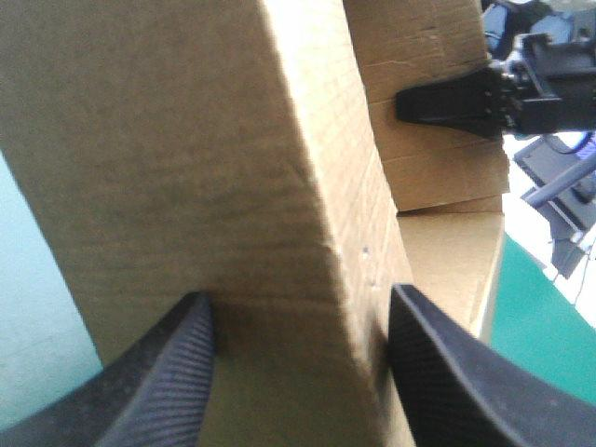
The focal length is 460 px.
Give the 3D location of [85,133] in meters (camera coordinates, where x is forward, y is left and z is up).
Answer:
(0.117, 0.052, 0.017)

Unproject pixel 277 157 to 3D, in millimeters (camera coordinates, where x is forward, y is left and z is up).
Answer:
(93, 3, 9)

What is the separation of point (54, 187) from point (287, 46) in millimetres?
83

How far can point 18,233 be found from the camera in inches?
17.04

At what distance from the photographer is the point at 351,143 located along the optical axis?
128 millimetres

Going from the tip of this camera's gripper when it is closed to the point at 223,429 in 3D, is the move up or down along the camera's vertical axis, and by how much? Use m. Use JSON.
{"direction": "down", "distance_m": 0.034}

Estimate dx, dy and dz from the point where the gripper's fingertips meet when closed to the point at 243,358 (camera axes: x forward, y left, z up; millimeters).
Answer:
(-2, 15, -9)

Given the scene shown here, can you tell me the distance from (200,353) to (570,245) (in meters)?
1.22

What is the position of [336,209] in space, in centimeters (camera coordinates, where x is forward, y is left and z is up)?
(10.0, -0.9, -0.2)

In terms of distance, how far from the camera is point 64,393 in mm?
375

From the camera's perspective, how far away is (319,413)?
112 millimetres

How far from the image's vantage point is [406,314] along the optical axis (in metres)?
0.10

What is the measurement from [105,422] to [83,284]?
3.35 inches

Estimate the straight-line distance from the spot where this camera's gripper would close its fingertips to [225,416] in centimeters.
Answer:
3.7

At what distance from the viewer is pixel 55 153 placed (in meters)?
0.12

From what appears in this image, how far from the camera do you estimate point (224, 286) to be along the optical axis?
0.11 m

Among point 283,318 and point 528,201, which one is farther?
point 528,201

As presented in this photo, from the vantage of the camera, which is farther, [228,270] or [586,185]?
[586,185]

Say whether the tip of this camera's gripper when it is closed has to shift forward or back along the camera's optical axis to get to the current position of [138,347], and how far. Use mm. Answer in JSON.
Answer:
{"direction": "back", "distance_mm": 32}

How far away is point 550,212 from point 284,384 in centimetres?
124.6

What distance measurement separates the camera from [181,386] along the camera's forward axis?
0.301 ft

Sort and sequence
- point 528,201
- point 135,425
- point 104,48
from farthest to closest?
point 528,201
point 104,48
point 135,425

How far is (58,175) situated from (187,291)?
49 mm

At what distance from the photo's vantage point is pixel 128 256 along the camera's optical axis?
0.13 m

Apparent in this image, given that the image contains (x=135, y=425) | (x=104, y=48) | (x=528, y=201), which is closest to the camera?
(x=135, y=425)

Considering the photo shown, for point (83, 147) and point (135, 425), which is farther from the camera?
point (83, 147)

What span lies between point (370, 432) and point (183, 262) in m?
0.06
